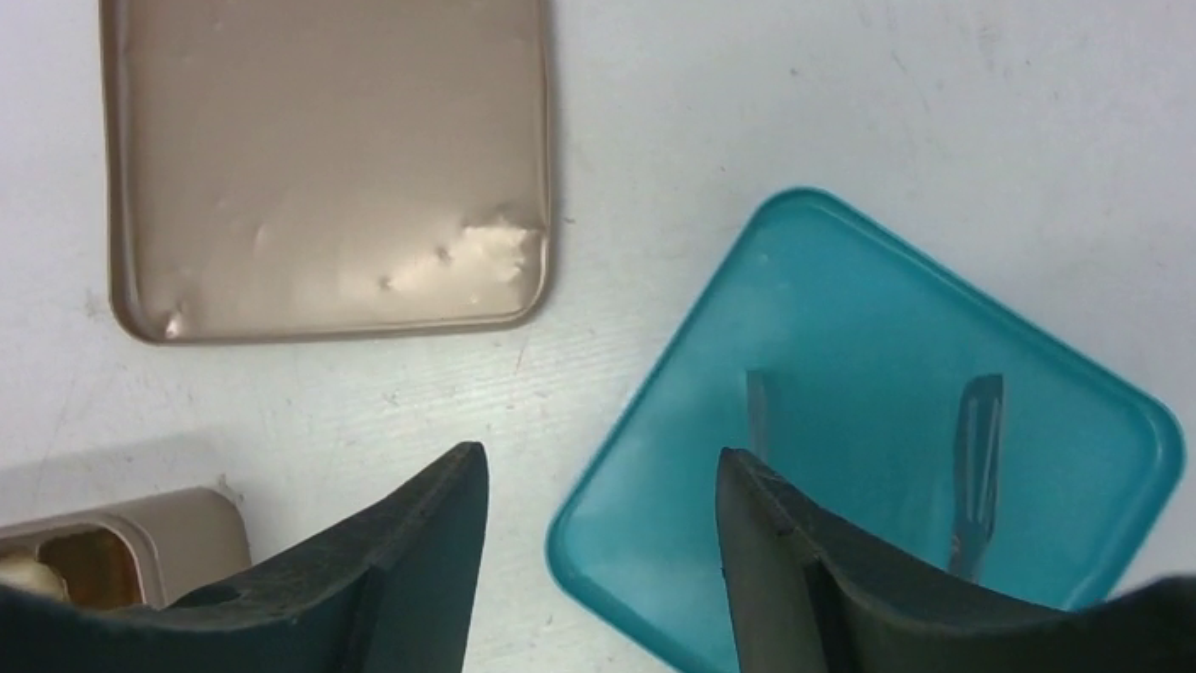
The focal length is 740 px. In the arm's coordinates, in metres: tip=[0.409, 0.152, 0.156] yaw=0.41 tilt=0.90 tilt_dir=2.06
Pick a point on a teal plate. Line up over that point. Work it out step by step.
Teal plate: at (850, 352)
Going straight down, the gripper lands at: (638, 422)
Gap right in the image: about 0.082 m
Gap up in the image: about 0.029 m
Image right, in the arm's axes = (cos(yaw), sin(yaw)) = (cos(0.41), sin(0.41)) = (0.917, 0.399)
Image up, in the arm's axes = (-sin(yaw), cos(yaw)) = (-0.399, 0.917)
Move = gap right * image right + gap up * image up = 0.082 * (0.917, 0.399) + 0.029 * (-0.399, 0.917) = (0.064, 0.059) m
New position = tip + move = (0.409, 0.152) + (0.064, 0.059) = (0.473, 0.211) m
Distance to move = sqrt(0.064^2 + 0.059^2) = 0.087 m
Lined up to begin with (within 0.02 m)? 0.087 >= 0.02, so no
